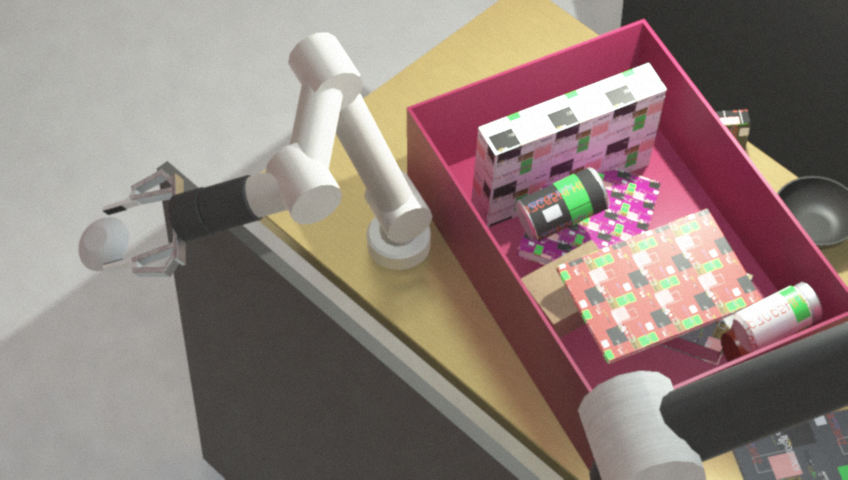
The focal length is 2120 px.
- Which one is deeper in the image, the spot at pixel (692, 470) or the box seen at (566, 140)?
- The farther one is the box seen at (566, 140).
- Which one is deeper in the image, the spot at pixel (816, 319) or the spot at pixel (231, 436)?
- The farther one is the spot at pixel (231, 436).
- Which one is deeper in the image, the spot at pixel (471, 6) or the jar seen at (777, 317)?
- The farther one is the spot at pixel (471, 6).
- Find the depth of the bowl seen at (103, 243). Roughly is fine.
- 2.8 m.
